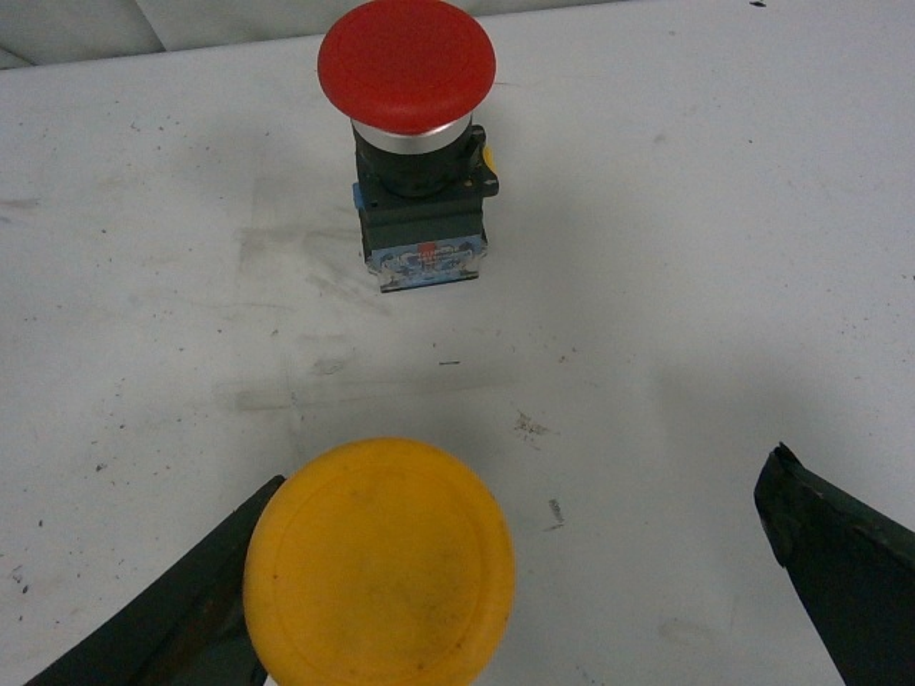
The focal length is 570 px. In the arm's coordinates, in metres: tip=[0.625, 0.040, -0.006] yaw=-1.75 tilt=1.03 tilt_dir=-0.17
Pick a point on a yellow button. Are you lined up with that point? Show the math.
Yellow button: at (379, 562)
Where the gripper would land if it went straight down: (488, 541)
Error right in the image ≈ -0.018 m
Error up in the image ≈ -0.018 m
Image right, in the arm's axes = (cos(yaw), sin(yaw)) = (cos(-1.75), sin(-1.75)) = (-0.178, -0.984)
Image up, in the arm's axes = (-sin(yaw), cos(yaw)) = (0.984, -0.178)
Move = error right × image right + error up × image up = -0.018 × (-0.178, -0.984) + (-0.018) × (0.984, -0.178) = (-0.015, 0.021) m
New position = tip + move = (0.625, 0.040) + (-0.015, 0.021) = (0.610, 0.061) m
Distance to move = √((-0.015)² + 0.021²) = 0.026 m
Lined up (within 0.02 m)? 0.026 ≥ 0.02, so no
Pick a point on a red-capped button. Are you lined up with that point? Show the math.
Red-capped button: at (408, 65)
Where the gripper would land if it went straight down: (488, 541)
Error right in the image ≈ -0.020 m
Error up in the image ≈ 0.084 m
Image right, in the arm's axes = (cos(yaw), sin(yaw)) = (cos(-1.75), sin(-1.75)) = (-0.178, -0.984)
Image up, in the arm's axes = (-sin(yaw), cos(yaw)) = (0.984, -0.178)
Move = error right × image right + error up × image up = -0.020 × (-0.178, -0.984) + 0.084 × (0.984, -0.178) = (0.086, 0.005) m
New position = tip + move = (0.625, 0.040) + (0.086, 0.005) = (0.711, 0.045) m
Distance to move = √(0.086² + 0.005²) = 0.086 m
Lined up (within 0.02 m)? 0.086 ≥ 0.02, so no
